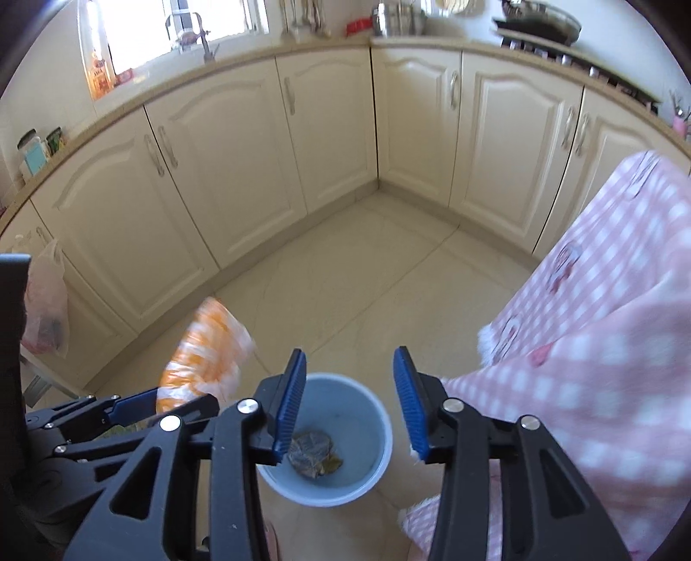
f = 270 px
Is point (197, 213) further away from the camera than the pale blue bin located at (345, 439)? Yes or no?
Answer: yes
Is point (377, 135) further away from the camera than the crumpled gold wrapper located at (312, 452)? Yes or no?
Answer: yes
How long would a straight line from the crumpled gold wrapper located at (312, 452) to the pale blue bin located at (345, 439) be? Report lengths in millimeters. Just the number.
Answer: 86
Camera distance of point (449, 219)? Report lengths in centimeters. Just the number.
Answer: 109.8
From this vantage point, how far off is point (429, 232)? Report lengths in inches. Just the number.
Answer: 42.7
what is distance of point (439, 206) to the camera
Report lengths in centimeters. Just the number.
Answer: 109.8
